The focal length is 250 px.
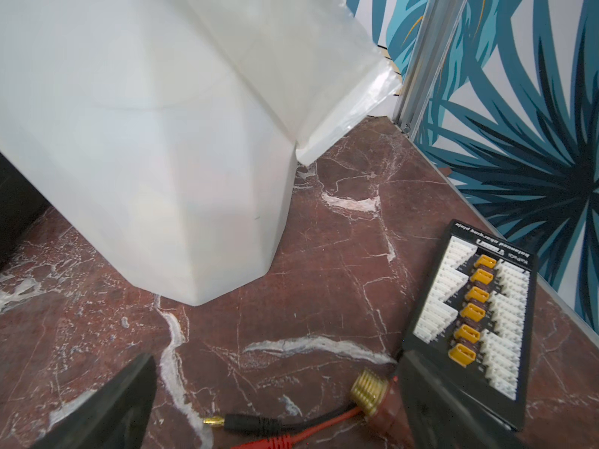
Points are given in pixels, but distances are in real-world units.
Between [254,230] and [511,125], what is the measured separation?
1.102ft

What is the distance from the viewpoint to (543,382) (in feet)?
0.606

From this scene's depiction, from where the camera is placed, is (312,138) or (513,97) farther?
(513,97)

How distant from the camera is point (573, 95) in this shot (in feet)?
0.851

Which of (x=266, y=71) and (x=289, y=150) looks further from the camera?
(x=289, y=150)

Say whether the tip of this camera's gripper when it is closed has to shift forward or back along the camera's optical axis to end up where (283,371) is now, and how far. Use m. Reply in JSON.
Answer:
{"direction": "forward", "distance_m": 0.077}

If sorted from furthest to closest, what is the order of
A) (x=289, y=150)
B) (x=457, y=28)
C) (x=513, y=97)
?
(x=457, y=28), (x=513, y=97), (x=289, y=150)

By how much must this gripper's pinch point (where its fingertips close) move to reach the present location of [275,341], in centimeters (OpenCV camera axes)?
(-1.0, 3.0, 9.0)

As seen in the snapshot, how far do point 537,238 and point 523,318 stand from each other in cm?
15.9

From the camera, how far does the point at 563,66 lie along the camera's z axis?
0.867ft

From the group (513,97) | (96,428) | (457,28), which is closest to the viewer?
(96,428)

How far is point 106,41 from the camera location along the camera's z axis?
0.064m

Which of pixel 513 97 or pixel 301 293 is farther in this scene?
pixel 513 97

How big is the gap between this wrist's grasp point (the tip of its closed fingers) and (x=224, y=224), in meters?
0.076

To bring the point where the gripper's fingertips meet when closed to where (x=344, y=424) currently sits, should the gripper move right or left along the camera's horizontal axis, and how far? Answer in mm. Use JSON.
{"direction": "right", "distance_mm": 35}

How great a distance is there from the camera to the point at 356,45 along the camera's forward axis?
0.107 meters

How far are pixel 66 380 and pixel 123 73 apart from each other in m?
0.193

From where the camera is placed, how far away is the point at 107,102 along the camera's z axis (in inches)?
3.00

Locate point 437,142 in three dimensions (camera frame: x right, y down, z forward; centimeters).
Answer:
(22.3, -12.5, 43.2)

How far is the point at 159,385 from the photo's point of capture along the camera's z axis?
160mm

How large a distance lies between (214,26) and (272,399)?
0.600ft

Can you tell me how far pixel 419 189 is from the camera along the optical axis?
31.5 centimetres

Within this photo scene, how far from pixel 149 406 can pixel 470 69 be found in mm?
467

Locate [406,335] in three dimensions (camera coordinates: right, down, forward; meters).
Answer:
(0.072, 0.070, 0.179)

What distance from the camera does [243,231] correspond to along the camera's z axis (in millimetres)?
156

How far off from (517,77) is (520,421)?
0.320 meters

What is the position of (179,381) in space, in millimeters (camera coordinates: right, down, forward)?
(-80, 98, 163)
